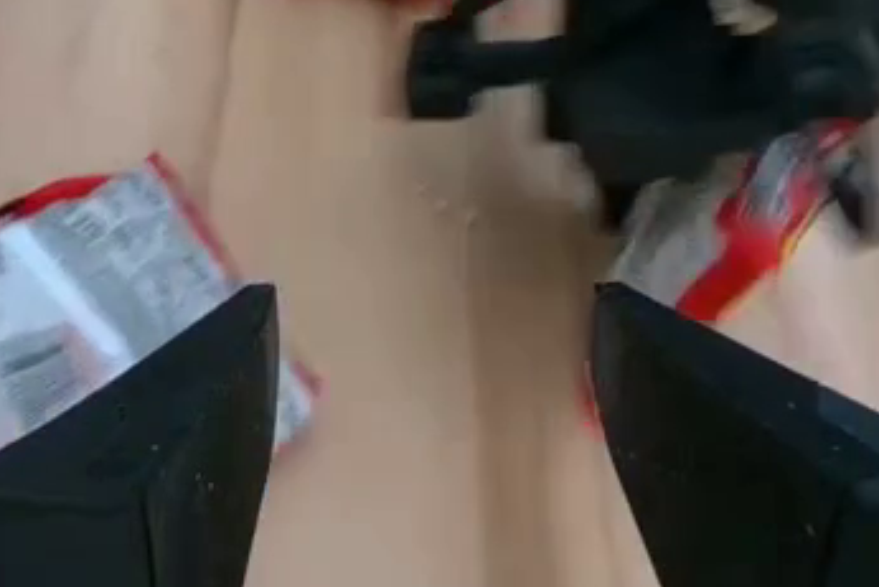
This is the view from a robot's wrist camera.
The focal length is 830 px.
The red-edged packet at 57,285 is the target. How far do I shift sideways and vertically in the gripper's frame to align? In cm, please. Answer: left 11.6 cm and down 7.9 cm
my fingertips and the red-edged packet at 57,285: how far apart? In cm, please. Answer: 20.7 cm
